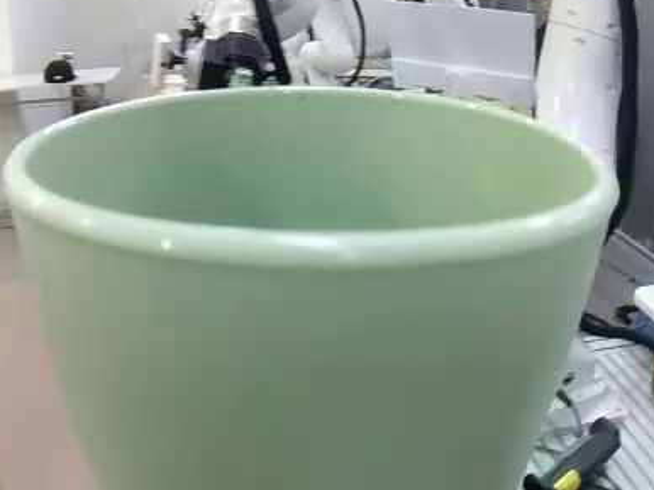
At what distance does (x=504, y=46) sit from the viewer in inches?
82.55

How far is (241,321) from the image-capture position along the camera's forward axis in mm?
49

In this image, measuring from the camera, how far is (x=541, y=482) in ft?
2.178

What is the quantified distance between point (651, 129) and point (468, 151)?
13.443 feet

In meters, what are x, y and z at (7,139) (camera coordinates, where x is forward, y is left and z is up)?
(3.374, 1.953, 0.671)

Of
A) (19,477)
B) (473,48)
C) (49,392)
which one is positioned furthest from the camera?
(473,48)

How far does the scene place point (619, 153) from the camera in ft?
2.261

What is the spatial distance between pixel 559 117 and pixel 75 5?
15.437 feet

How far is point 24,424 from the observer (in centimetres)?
54.9

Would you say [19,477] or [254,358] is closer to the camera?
[254,358]

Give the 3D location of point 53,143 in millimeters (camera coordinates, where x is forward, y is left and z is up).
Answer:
(79, 38, 15)

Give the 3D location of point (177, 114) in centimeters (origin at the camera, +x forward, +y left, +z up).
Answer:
(10.2, 2.6, 2.3)

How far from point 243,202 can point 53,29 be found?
4.497 metres

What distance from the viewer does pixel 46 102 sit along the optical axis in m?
3.364

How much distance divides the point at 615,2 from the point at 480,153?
678 millimetres

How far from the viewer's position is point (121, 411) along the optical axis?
0.059 meters

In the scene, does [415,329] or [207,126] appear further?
[207,126]

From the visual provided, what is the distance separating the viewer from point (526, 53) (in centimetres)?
206.2

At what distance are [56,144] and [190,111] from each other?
0.029 metres

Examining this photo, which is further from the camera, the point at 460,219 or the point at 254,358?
the point at 460,219

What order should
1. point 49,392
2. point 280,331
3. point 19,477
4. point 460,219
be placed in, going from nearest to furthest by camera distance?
1. point 280,331
2. point 460,219
3. point 19,477
4. point 49,392

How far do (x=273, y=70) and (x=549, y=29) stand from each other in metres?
0.343

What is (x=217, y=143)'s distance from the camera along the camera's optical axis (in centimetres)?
10.8
